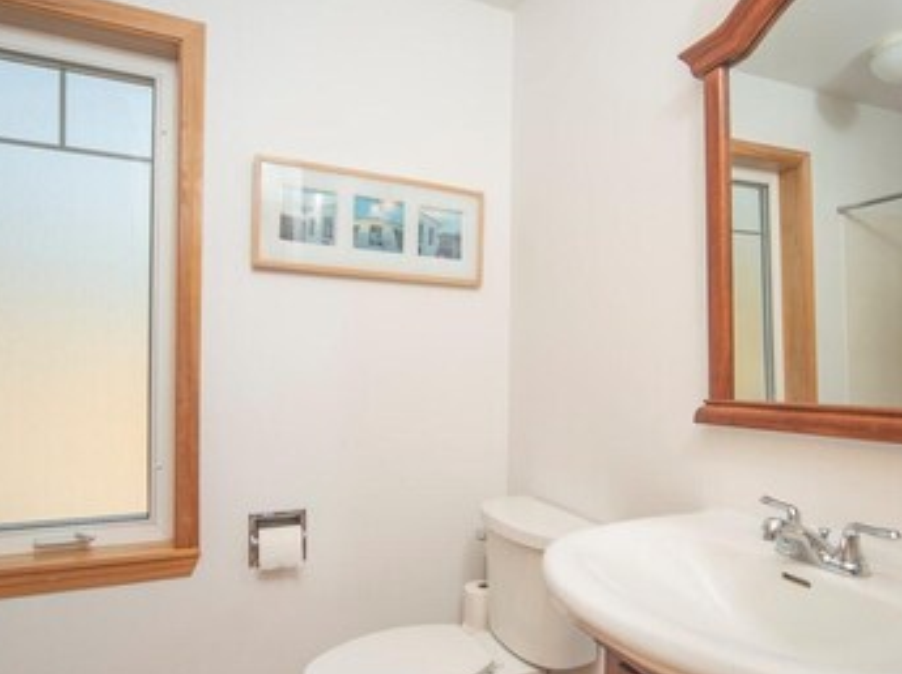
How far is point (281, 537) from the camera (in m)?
1.672
